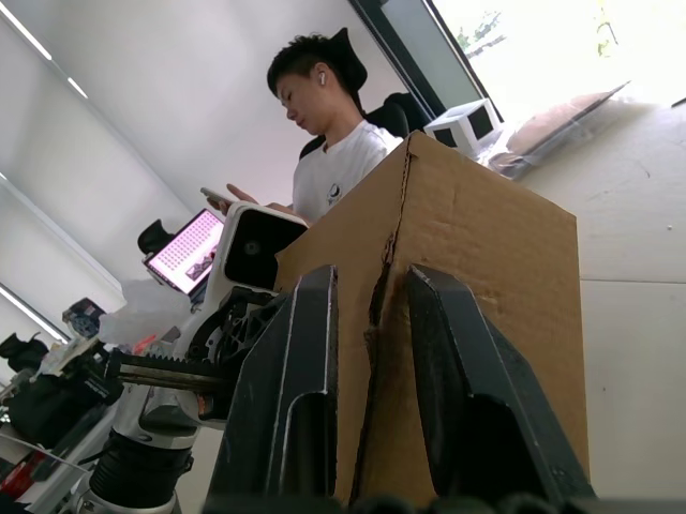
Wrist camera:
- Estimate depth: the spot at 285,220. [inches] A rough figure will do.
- 9 inches
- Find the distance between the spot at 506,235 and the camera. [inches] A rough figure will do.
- 5 inches
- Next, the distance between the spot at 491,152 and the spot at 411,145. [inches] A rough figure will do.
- 21 inches
